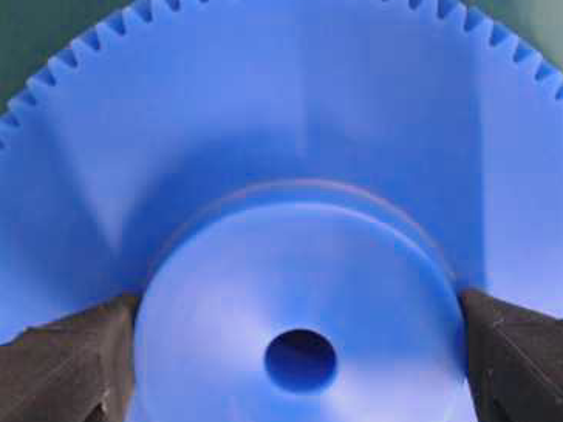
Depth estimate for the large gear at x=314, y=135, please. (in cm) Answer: Approximately 16.3 centimetres.
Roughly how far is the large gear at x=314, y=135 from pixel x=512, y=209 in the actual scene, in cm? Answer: It comes to 3.6 centimetres.
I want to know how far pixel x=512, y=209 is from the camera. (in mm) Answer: That's 166 millimetres.
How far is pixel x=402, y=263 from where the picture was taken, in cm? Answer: Close to 16.0 centimetres.
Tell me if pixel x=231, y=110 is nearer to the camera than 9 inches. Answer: Yes
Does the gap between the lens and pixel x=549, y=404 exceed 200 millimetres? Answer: No
